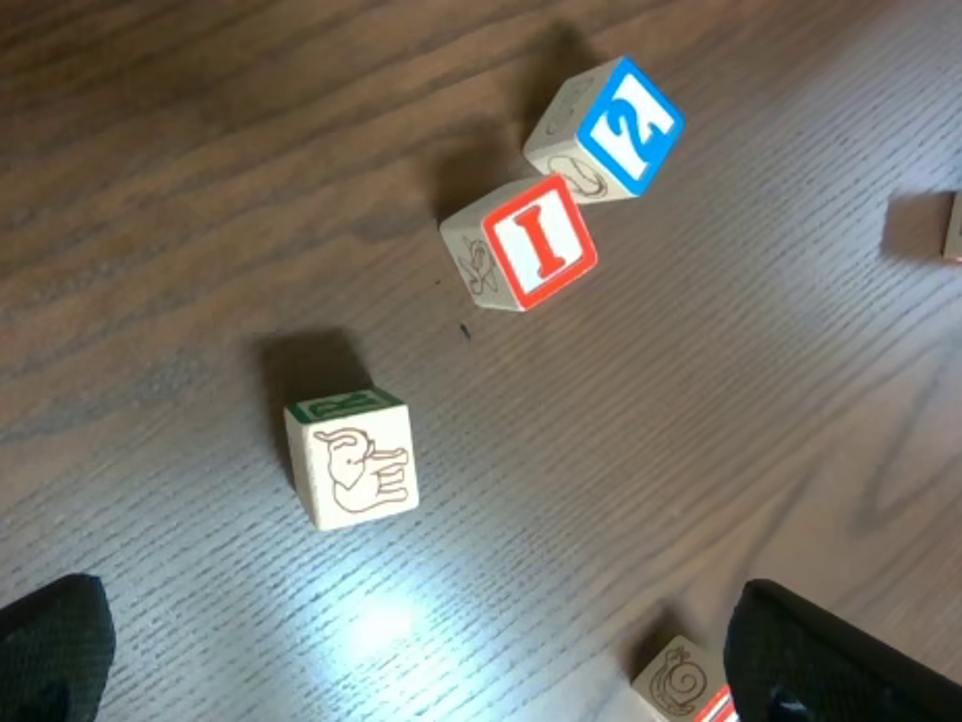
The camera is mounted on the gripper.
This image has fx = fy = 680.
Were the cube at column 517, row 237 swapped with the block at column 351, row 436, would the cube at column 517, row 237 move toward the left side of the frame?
yes
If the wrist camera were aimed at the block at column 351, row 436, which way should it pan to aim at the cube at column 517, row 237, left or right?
right
